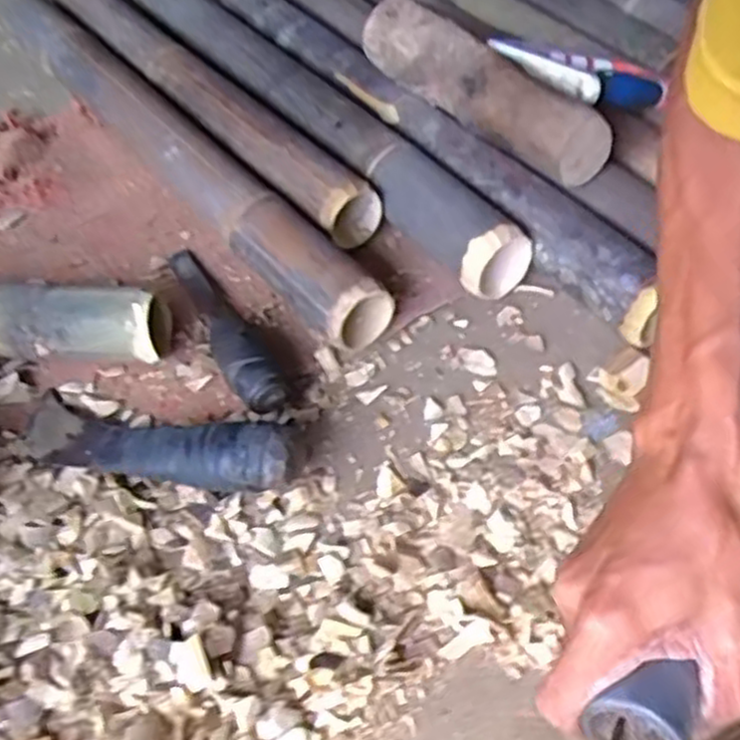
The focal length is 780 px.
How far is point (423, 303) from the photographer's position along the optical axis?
615 mm

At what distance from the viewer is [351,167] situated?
65.0 centimetres

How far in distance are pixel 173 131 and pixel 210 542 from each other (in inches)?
15.23

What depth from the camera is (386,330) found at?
593 millimetres

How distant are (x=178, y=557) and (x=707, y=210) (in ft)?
1.178

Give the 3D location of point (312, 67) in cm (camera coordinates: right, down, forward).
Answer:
(-5.8, -30.2, 77.8)

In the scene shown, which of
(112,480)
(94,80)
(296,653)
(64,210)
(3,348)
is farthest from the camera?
(94,80)

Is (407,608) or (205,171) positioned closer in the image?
(407,608)

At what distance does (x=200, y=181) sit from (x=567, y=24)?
1.347 ft

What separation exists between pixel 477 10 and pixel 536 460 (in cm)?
54.8

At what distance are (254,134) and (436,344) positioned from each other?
25.5 cm

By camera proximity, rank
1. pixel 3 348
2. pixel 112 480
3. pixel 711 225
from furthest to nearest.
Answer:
1. pixel 3 348
2. pixel 112 480
3. pixel 711 225

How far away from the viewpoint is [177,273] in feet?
2.144

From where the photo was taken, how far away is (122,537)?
0.496 meters

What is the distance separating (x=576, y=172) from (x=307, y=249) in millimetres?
217

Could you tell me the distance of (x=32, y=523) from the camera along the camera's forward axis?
50.2 cm

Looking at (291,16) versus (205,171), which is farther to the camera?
(291,16)

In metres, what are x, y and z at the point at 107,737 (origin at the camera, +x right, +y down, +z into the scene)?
(-0.138, 0.192, 0.416)

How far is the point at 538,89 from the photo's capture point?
595 mm

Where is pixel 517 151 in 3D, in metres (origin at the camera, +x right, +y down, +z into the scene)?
(0.114, -0.169, 0.600)

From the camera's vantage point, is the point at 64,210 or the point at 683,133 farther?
the point at 64,210

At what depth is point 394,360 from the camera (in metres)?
0.587

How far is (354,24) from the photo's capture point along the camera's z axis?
0.870 m
